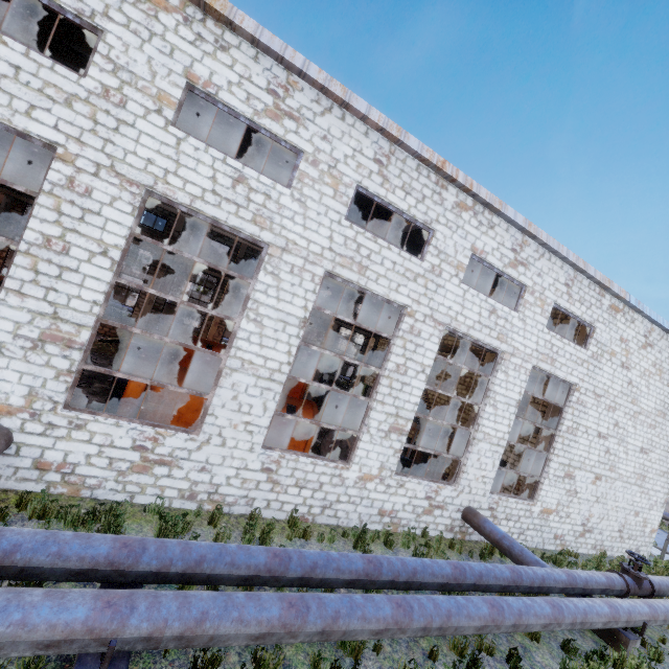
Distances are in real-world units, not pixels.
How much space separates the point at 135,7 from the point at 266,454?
10.4 meters

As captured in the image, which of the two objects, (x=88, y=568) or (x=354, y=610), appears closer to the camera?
(x=88, y=568)

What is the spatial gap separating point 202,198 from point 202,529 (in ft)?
25.3

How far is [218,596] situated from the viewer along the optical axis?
4.62m

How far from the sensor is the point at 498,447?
40.7 feet

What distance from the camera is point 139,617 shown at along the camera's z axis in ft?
13.2

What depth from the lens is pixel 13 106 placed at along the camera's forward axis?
20.8ft

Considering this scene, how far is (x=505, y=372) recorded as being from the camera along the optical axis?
39.8 feet

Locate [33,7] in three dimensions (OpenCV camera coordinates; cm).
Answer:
(-872, -948, 970)

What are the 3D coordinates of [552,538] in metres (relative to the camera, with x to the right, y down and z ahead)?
(9.32, 8.73, 14.30)

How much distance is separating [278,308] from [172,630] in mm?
6311

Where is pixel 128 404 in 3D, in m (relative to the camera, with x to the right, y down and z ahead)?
(-6.14, 2.07, 9.95)

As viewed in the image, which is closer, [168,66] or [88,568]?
[88,568]

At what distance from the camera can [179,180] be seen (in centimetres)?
752

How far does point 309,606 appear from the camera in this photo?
16.5 feet

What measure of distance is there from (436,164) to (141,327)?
21326 mm

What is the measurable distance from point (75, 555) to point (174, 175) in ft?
23.6

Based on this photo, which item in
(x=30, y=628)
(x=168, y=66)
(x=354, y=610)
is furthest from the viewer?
(x=168, y=66)

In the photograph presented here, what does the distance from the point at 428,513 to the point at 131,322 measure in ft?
72.7

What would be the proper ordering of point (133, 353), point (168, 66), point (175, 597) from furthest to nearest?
1. point (133, 353)
2. point (168, 66)
3. point (175, 597)

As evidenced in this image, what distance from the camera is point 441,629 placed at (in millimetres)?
5926

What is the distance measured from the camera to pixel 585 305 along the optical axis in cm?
1346
